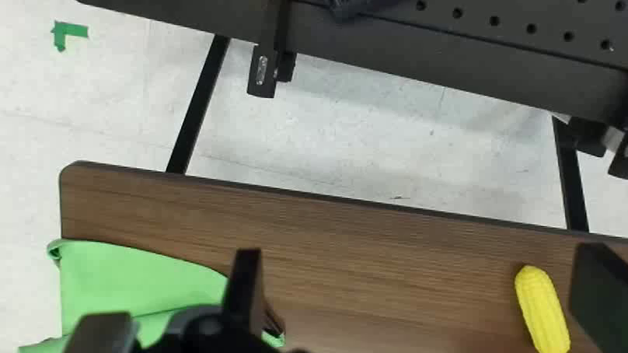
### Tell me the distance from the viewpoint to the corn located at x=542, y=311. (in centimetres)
about 49.1 cm

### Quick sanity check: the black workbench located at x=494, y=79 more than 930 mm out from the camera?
no

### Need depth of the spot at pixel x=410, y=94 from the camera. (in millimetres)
about 1248 mm

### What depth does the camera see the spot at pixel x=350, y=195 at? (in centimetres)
about 134.9 cm

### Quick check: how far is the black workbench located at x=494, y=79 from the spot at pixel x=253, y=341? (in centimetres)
about 38.6 cm

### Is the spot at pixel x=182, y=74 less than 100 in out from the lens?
yes

